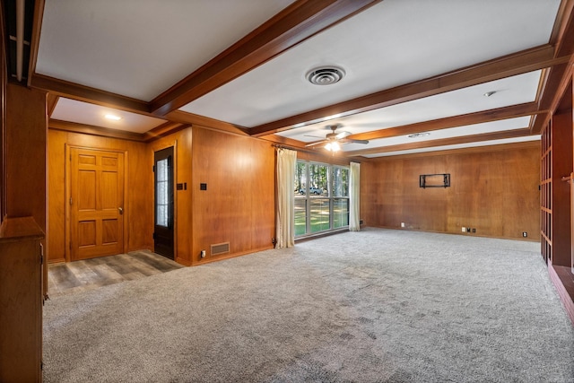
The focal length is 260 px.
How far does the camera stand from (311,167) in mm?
6848

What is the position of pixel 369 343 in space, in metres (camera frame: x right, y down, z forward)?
(0.64, 1.19, 2.05)

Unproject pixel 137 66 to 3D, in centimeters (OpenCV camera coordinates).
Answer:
(-145, -121, 255)

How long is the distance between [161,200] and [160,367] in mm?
3764

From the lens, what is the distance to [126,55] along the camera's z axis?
2.34 metres

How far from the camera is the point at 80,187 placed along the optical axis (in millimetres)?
4602

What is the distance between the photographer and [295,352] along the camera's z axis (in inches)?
76.3

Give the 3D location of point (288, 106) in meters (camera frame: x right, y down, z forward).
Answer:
(0.02, -1.20, 3.70)

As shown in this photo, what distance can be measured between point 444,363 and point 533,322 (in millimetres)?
1291

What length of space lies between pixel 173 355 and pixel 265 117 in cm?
339

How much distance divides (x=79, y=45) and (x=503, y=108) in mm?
5080

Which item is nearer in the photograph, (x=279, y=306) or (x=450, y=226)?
(x=279, y=306)

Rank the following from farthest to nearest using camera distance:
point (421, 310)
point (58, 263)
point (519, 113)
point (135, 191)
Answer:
point (135, 191)
point (58, 263)
point (519, 113)
point (421, 310)

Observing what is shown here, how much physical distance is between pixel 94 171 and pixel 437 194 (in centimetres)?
842

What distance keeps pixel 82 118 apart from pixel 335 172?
5.91 m

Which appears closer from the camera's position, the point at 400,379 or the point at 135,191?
the point at 400,379

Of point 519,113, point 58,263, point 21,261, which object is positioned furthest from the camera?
point 58,263

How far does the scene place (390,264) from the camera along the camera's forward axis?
14.2 feet

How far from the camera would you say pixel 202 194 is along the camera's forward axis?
434 cm

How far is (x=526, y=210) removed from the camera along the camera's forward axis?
6.34 metres

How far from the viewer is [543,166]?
4.65 m

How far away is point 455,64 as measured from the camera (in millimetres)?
2480

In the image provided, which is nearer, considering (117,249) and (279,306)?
(279,306)
